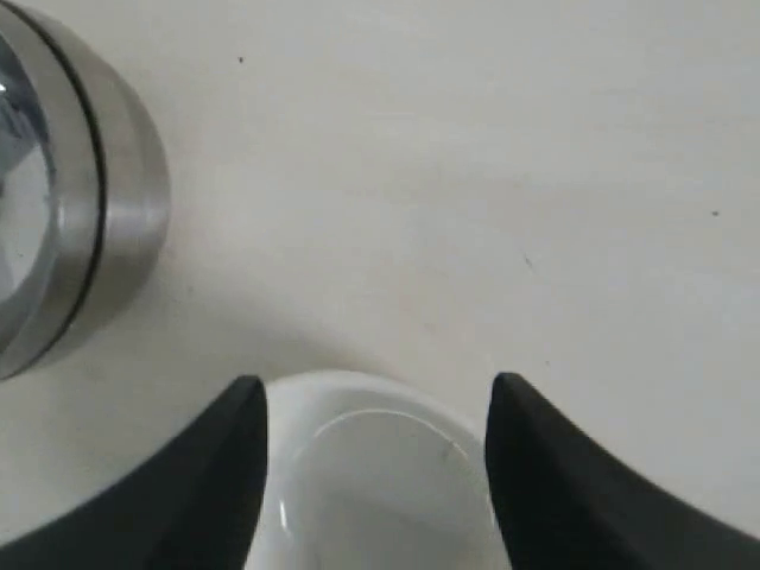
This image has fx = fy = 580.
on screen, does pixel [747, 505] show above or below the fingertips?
below
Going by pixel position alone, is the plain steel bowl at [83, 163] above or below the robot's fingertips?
above
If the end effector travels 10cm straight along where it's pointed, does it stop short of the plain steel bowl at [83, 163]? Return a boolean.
false
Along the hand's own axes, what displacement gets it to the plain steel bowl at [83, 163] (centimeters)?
8.8 left, 3.7 up, 7.8 forward
